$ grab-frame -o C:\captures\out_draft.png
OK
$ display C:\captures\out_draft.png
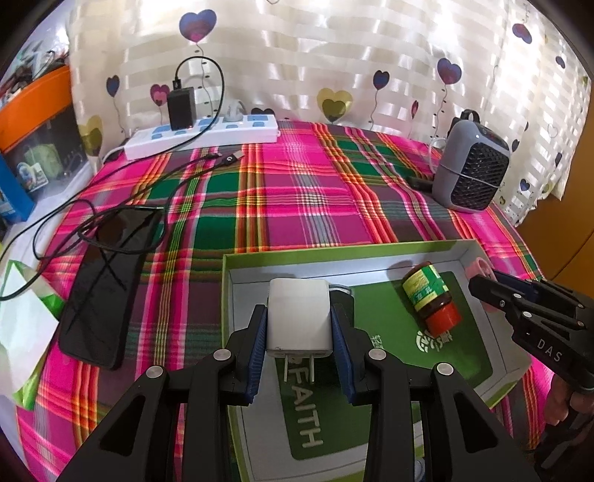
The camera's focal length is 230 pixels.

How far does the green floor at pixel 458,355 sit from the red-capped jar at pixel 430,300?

It's about 6.4 cm.

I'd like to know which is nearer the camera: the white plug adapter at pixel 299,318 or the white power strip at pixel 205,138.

Closer: the white plug adapter

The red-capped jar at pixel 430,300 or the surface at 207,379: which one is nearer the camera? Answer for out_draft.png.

The surface at 207,379 is nearer.

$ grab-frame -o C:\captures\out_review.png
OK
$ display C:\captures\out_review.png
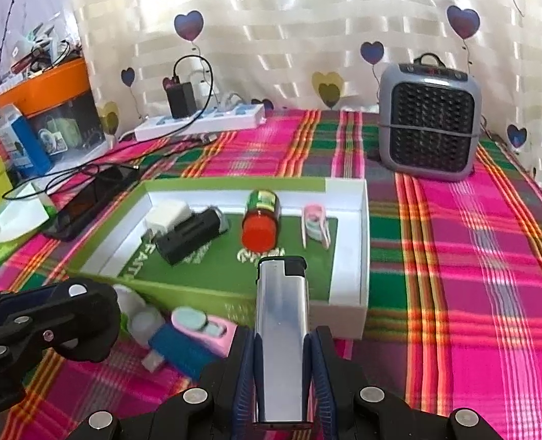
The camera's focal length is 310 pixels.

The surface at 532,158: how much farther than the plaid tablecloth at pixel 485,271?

Roughly 27.0 cm.

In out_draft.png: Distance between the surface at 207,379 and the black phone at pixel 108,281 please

14.9 cm or so.

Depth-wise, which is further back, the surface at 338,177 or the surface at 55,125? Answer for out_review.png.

The surface at 55,125.

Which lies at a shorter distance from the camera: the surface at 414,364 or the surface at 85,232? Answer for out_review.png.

The surface at 414,364 is closer.

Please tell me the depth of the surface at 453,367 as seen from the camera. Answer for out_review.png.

Depth: 15.5 cm.

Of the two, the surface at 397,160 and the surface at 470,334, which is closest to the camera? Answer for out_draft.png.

The surface at 470,334 is closer.

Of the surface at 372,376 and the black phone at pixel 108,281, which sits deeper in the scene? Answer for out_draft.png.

Farther: the black phone at pixel 108,281

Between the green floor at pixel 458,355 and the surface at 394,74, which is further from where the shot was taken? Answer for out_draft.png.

The more distant is the surface at 394,74.

